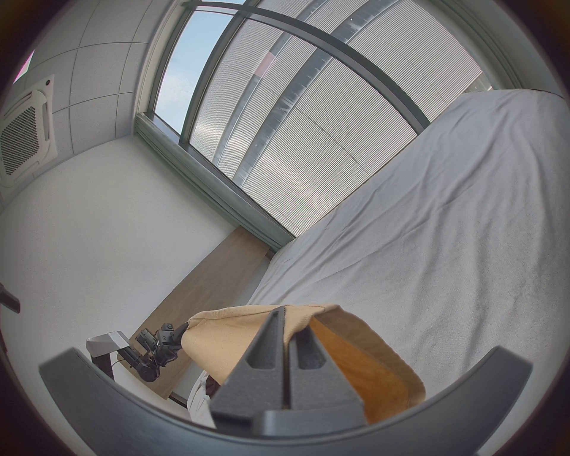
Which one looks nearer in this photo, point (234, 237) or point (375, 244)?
point (375, 244)

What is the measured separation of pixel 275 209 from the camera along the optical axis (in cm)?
148.0

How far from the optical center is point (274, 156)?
3.978 ft

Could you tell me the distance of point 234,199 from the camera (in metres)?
1.377

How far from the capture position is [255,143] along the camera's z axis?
120.9cm

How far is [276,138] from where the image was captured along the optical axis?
112.8 centimetres

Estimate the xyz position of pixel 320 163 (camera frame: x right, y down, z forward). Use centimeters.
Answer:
(27.2, -49.7, 111.1)

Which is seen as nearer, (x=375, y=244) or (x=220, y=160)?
(x=375, y=244)

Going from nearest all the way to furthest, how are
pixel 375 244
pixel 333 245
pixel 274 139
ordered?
pixel 375 244 < pixel 333 245 < pixel 274 139

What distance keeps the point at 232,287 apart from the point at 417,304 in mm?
1189

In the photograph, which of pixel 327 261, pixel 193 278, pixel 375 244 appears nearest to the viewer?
pixel 375 244

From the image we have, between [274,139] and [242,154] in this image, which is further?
[242,154]

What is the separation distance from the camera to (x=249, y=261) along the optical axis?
1.360 metres

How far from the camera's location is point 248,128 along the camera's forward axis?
1.159 metres

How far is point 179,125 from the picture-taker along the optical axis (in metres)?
1.372

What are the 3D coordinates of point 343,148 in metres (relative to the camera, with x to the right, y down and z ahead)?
(0.427, -0.574, 0.997)

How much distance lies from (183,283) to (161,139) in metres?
1.535

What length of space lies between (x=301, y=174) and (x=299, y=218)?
0.403m

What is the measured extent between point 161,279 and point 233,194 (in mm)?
937

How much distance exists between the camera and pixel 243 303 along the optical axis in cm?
112.1

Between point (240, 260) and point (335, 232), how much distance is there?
0.905m

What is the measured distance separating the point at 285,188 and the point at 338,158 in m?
0.515

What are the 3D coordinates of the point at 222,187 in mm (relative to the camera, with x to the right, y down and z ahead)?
(-588, -386, 1358)
